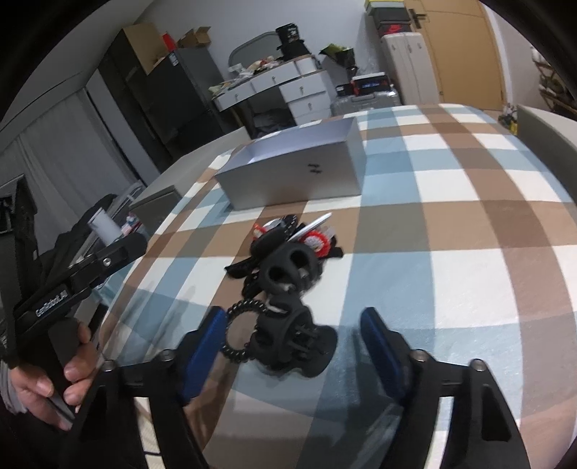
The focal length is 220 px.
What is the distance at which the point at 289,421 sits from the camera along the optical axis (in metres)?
0.104

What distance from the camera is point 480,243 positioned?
0.130 meters

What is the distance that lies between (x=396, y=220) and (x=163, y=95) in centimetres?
249.7

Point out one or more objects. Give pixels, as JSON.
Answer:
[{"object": "coil tie", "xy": [240, 331]}]

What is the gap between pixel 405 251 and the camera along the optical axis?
15.8 centimetres

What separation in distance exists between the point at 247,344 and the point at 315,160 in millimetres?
181

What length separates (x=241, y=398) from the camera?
4.89 inches

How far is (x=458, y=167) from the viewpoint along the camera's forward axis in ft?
0.651

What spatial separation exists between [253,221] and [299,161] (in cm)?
9.7

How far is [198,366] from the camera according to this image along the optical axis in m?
0.074

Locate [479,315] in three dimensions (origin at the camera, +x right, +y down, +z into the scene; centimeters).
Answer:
(11.6, 4.1, 9.9)

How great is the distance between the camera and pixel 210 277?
0.757ft

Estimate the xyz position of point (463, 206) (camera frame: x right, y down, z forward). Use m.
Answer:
(0.157, -0.041, 0.161)

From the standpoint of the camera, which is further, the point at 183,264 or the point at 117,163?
the point at 117,163

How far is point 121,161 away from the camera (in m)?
2.349

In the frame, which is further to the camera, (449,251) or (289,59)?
(289,59)

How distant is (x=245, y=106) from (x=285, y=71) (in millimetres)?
815
